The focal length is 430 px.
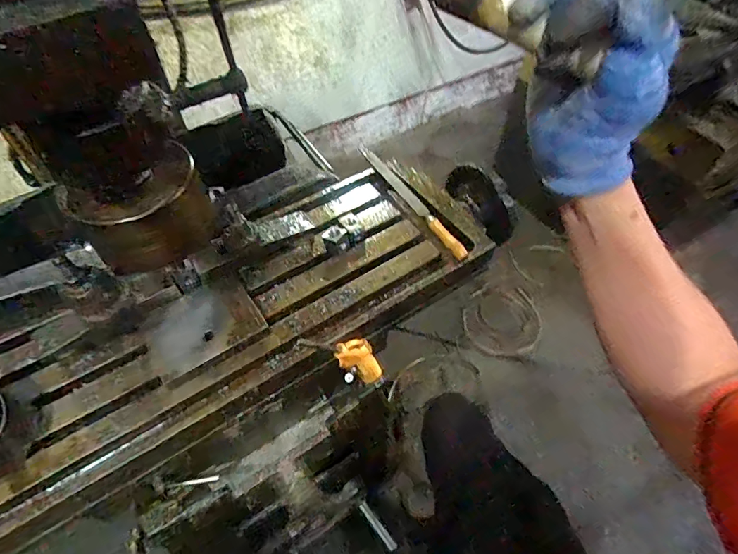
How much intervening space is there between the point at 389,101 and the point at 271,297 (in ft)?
5.608

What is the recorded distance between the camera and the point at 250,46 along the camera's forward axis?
1559mm

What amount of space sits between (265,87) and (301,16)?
0.286 metres

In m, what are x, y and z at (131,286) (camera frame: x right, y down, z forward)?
(-0.275, 0.011, 0.503)

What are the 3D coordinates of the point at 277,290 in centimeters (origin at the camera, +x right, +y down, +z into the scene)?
(-12.0, 1.8, 56.8)

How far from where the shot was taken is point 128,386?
49.3cm

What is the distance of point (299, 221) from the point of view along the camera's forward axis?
0.602m

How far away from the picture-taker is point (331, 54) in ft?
5.642

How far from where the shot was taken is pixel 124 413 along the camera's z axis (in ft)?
1.568

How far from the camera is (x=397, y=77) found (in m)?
1.970

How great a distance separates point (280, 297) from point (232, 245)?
9.1 centimetres

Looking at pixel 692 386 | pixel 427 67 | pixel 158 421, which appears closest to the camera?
pixel 692 386

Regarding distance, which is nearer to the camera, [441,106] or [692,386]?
[692,386]

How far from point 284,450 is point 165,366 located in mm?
212

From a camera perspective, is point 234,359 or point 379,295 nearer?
point 234,359

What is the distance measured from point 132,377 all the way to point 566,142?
496 millimetres

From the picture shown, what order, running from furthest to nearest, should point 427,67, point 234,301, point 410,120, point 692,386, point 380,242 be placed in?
point 410,120, point 427,67, point 380,242, point 234,301, point 692,386

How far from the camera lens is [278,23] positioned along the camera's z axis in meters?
1.554

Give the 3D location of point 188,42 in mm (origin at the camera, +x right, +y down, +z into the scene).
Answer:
(-585, -758, 1406)

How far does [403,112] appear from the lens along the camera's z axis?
6.928ft

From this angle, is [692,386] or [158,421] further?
[158,421]

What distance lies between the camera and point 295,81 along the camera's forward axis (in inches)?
68.11

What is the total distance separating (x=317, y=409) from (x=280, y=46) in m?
1.456
